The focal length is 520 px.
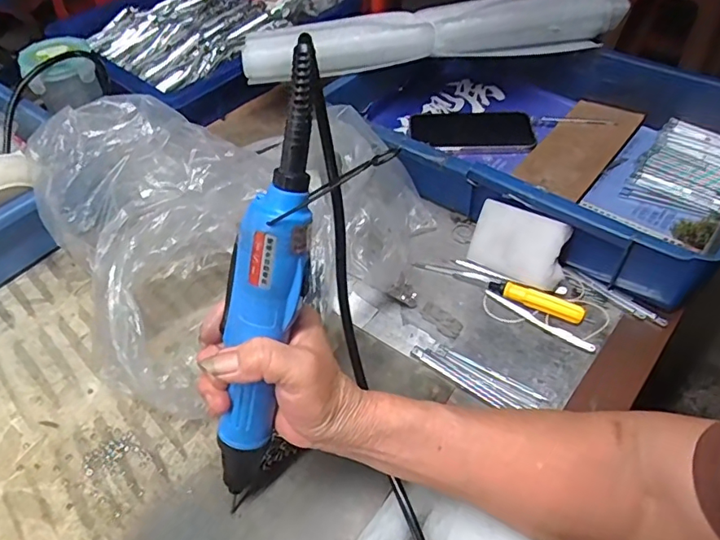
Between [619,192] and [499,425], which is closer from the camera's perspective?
[499,425]

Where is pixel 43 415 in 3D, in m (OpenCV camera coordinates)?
(-0.256, 0.117, 0.418)

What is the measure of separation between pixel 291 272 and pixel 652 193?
0.422 m

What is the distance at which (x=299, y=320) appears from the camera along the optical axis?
12.04 inches

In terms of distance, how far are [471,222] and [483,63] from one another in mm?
208

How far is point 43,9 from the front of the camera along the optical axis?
170.8cm

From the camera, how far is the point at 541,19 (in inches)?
21.34

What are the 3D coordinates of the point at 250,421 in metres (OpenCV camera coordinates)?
(-0.066, 0.092, 0.312)

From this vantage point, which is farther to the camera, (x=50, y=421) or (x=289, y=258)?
(x=50, y=421)

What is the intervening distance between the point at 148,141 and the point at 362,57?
26.8 centimetres

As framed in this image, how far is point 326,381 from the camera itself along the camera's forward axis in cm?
29.2

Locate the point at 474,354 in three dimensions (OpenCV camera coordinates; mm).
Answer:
(96, 71, 432)

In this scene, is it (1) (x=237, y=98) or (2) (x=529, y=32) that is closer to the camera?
(2) (x=529, y=32)

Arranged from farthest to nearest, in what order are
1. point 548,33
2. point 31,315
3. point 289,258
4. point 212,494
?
point 548,33 > point 31,315 > point 212,494 > point 289,258

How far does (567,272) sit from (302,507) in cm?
30.5

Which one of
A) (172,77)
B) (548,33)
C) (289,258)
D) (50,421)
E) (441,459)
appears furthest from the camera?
(172,77)

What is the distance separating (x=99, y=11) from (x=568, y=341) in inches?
30.84

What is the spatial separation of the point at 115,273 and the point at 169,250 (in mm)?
48

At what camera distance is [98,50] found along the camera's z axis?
2.268 ft

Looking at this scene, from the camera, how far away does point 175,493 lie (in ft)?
1.222

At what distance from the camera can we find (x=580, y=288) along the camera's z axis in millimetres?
464

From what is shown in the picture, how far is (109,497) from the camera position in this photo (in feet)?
1.223

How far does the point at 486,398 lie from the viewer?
405 millimetres
